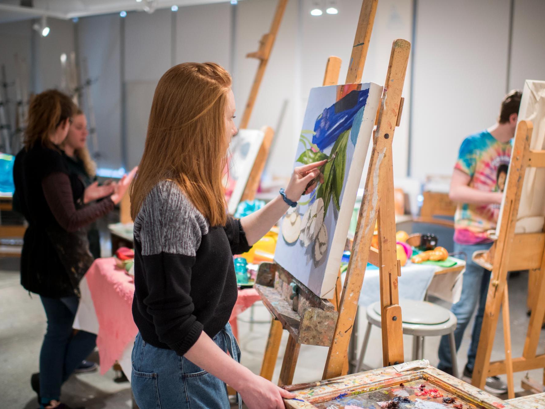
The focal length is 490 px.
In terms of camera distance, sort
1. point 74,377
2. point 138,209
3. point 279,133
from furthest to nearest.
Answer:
point 279,133
point 74,377
point 138,209

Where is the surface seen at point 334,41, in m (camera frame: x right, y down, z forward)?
(0.62, -1.62, 4.83)

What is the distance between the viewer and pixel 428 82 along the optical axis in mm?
4592

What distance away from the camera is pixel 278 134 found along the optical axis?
530cm

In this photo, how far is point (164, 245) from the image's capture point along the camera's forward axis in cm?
94

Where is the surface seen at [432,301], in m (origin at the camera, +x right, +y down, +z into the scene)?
(1.34, 0.81, 4.07)

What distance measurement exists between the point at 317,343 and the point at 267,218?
0.37 metres

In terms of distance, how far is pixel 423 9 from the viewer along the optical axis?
14.9 ft

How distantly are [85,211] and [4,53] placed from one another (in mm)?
6225

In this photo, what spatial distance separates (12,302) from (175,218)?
3622 mm

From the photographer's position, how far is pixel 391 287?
1.35 m

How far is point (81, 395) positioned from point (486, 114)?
3.87 metres

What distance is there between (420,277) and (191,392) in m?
1.48

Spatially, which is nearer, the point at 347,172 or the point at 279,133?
the point at 347,172

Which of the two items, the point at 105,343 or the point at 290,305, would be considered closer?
the point at 290,305

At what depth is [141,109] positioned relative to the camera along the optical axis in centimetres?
699

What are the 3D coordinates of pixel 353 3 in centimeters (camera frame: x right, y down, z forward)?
(79, -195, 474)

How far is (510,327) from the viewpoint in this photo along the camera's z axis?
352cm

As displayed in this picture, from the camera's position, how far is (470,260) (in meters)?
2.46

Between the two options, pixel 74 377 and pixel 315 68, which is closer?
pixel 74 377

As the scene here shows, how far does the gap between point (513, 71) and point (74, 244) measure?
3818 millimetres

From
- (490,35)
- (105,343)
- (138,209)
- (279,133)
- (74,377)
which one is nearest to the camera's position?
(138,209)

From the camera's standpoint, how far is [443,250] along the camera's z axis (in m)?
2.39
